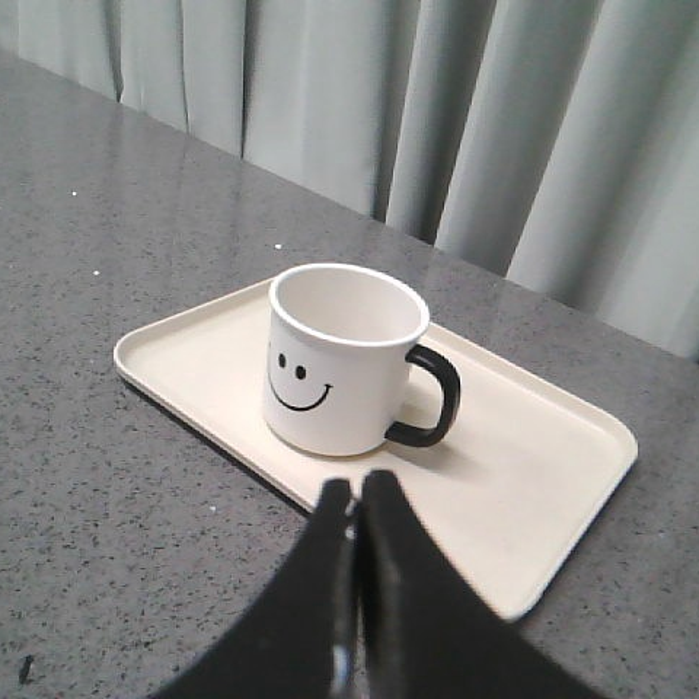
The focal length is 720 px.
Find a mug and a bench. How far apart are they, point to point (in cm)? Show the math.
Mug: at (337, 357), depth ≈ 38.0 cm
Bench: at (25, 439), depth ≈ 40.2 cm
Offset across the image ≈ 18.0 cm
Depth offset = 40.2 - 38.0 = 2.2 cm
Distance = √(offset across the image² + depth offset²) = √(18.0² + 2.2²) = 18.1 cm
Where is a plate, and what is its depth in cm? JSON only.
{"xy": [533, 510], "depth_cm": 42.2}
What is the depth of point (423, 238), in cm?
77.4
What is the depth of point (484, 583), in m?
0.371
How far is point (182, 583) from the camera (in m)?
0.341
